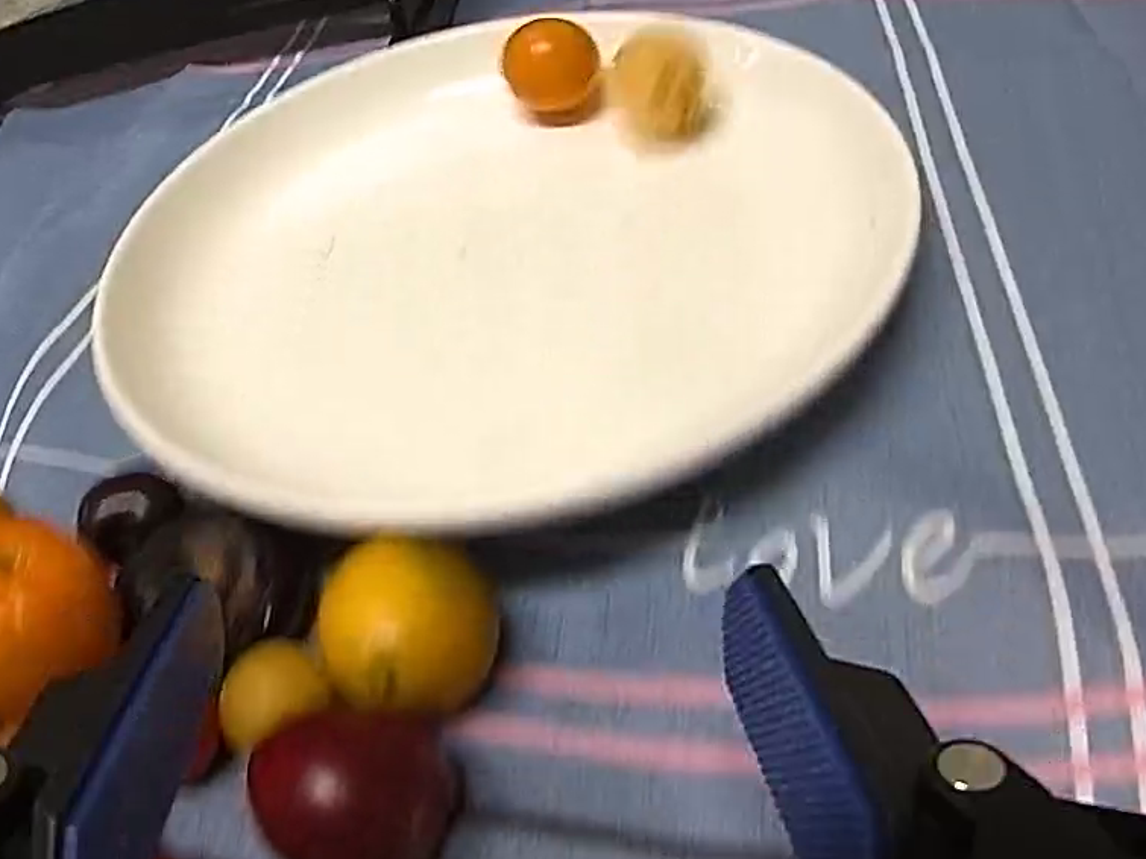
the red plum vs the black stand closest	the red plum
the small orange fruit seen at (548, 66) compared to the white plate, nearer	the white plate
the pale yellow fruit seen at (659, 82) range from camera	314 millimetres
